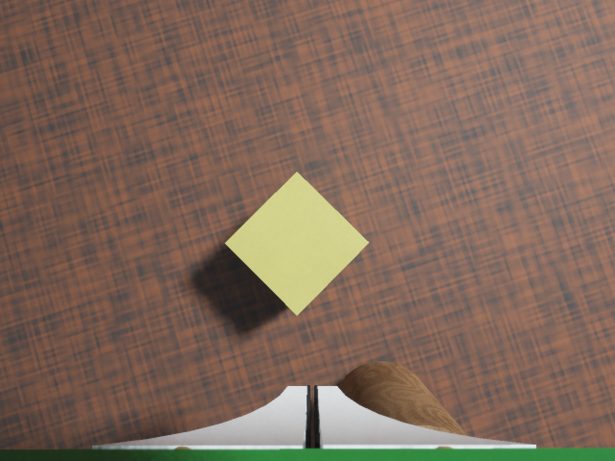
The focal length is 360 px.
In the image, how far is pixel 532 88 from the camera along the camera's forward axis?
206mm

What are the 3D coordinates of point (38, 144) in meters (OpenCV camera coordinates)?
(-0.153, -0.049, 0.206)

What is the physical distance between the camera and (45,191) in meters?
0.20

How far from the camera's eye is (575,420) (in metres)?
0.20

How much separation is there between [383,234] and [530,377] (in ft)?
0.37

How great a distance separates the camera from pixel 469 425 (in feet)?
0.64

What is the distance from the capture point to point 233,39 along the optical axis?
0.21 m

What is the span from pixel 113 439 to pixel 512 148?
27.3 centimetres

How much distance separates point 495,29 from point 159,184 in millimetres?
212

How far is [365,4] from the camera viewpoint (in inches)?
8.24

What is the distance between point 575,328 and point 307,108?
0.19 metres

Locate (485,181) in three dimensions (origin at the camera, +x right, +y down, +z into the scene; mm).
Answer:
(100, -28, 203)

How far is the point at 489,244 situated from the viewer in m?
0.20

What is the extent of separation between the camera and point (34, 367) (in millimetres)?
199

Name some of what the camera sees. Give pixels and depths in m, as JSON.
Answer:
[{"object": "block", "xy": [297, 243], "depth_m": 0.157}]
